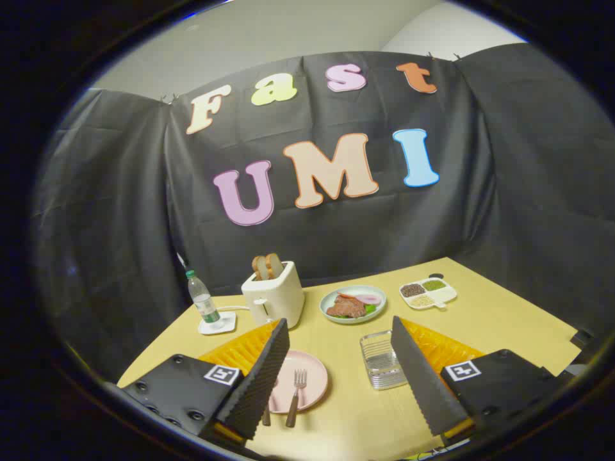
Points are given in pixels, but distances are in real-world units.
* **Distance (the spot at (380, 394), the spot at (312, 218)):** 29.9 inches
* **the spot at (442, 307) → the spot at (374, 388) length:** 12.9 inches
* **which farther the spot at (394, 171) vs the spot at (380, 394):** the spot at (394, 171)
